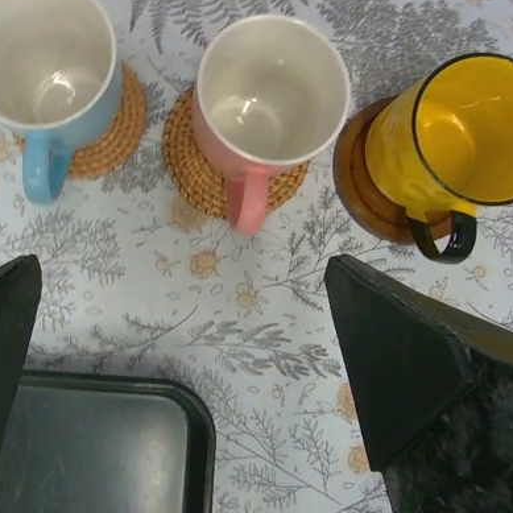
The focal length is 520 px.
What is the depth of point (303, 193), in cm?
37.5
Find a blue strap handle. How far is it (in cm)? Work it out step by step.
Position in the image: (46, 157)
Endpoints: (33, 200), (51, 140)
Size in the image = sqrt((51 - 33)^2 + (200 - 140)^2) = 63 px
Actual size ≈ 3.3 cm
Depth = focal length * actual size / size in the image = 520 * 3.3 / 63 = 27.2 cm
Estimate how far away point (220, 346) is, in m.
0.36
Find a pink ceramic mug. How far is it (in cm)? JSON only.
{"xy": [273, 90], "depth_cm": 34.7}
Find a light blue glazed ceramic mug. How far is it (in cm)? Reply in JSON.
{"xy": [38, 63], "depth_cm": 34.5}
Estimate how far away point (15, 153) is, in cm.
36.8
